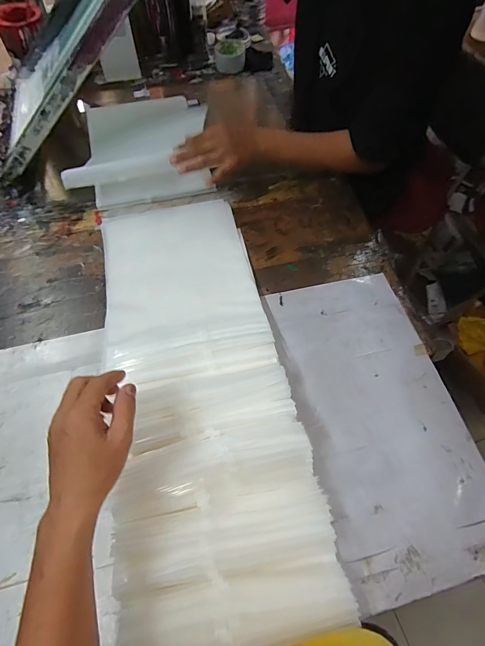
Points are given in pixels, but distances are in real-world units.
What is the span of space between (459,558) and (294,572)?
226mm

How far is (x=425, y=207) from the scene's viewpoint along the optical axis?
1027 mm

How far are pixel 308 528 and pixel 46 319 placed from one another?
532mm

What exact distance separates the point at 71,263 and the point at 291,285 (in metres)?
0.416

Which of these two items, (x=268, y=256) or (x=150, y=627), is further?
(x=268, y=256)

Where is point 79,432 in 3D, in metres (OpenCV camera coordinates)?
(-0.148, 0.099, 0.327)

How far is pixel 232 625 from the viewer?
0.375m

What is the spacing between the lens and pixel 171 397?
0.478 metres

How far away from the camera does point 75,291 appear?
25.85 inches

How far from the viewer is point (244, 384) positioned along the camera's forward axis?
0.504m

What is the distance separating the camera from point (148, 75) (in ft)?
3.328

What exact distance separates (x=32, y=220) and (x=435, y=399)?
0.821 metres

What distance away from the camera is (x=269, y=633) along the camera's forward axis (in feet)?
1.245

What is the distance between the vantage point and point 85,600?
0.311 meters

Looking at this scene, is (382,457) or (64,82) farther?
(64,82)

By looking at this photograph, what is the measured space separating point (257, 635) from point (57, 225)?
29.50 inches

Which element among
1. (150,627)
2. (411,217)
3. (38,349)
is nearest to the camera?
(150,627)

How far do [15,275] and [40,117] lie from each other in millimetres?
302

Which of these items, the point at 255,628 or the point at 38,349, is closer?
the point at 255,628

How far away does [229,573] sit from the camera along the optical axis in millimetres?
398

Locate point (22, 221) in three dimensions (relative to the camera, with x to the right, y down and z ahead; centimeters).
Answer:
(-45.1, -20.8, 73.9)

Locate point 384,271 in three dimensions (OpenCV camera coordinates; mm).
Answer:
(271, -99, 688)

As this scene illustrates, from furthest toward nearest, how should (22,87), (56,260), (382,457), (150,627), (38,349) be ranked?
(22,87)
(56,260)
(38,349)
(382,457)
(150,627)
